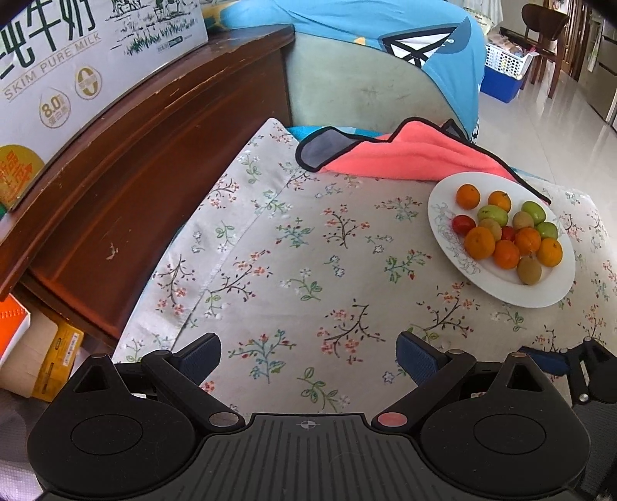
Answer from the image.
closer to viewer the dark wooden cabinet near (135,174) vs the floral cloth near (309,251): The dark wooden cabinet.
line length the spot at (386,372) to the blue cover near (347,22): 44.4 cm.
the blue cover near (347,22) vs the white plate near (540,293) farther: The blue cover.
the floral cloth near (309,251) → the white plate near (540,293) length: 25.0 cm.
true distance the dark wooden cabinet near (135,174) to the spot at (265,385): 21.7 cm.
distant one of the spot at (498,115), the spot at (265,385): The spot at (498,115).
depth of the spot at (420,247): 28.4 cm.
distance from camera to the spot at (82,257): 18.5 cm.
